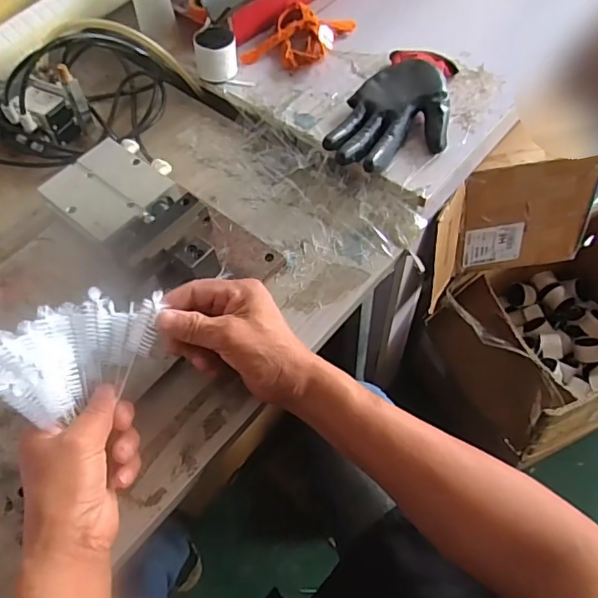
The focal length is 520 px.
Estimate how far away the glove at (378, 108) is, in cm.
59.4
